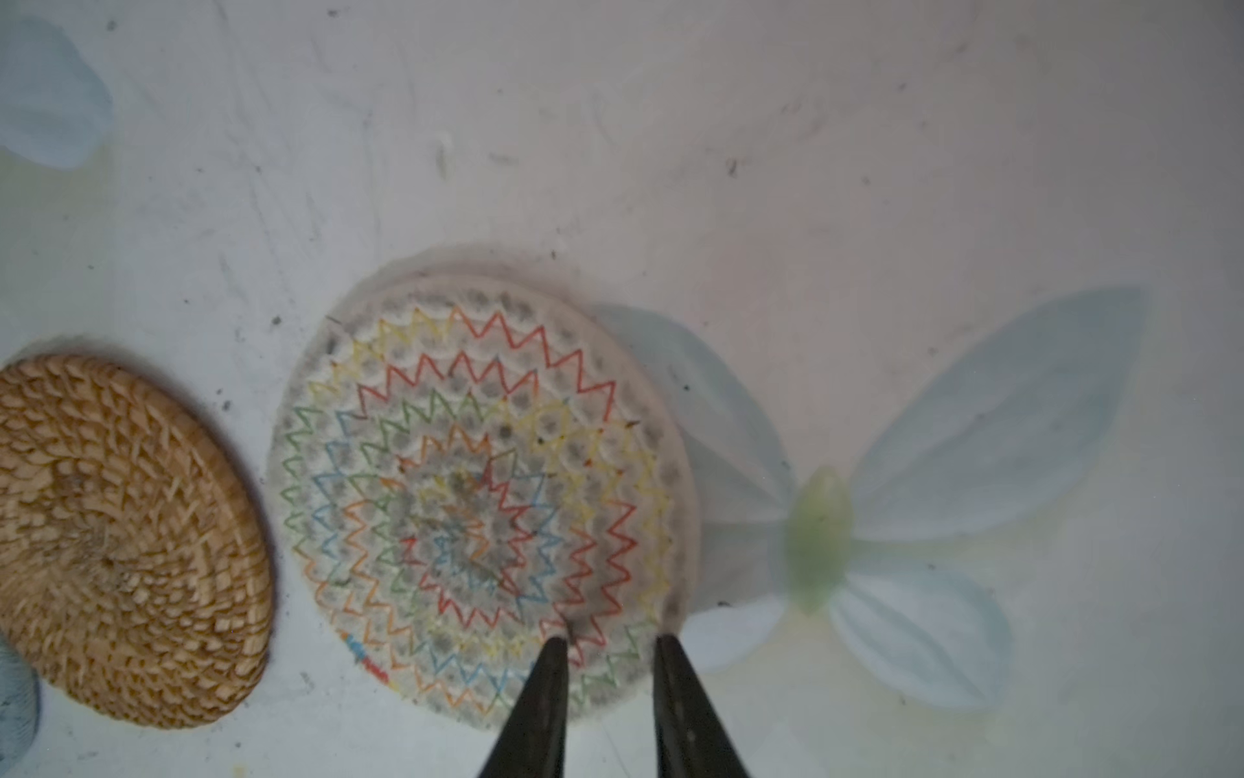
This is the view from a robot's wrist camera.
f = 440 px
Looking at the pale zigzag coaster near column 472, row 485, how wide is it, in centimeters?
10.7 cm
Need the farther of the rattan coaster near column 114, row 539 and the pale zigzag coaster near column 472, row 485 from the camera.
The rattan coaster
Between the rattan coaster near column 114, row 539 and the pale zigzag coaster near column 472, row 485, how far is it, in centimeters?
11.2 cm
